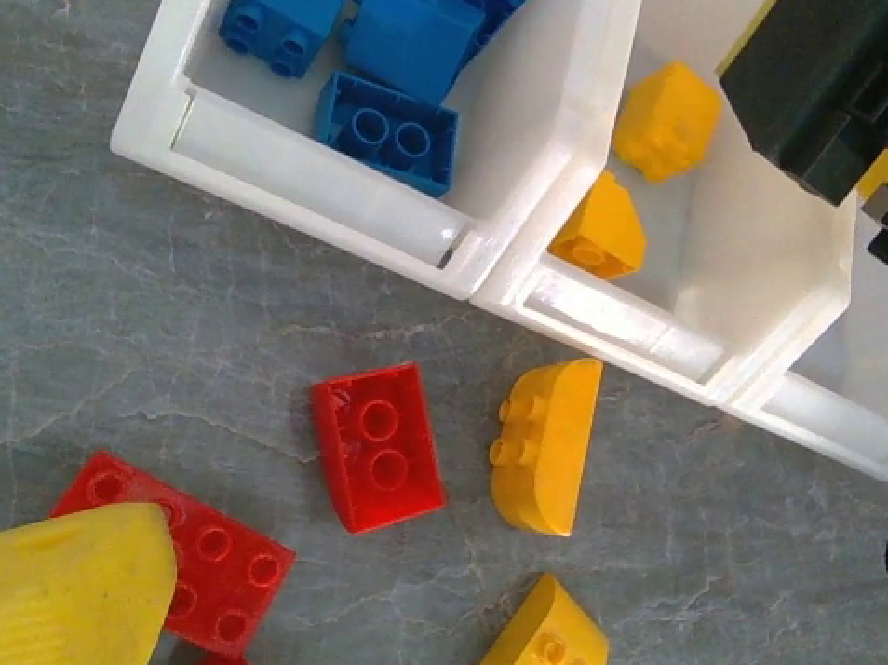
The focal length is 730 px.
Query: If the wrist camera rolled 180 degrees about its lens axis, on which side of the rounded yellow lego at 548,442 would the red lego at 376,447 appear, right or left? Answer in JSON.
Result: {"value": "right"}
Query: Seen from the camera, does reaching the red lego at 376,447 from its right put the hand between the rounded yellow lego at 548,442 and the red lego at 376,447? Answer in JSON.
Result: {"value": "yes"}
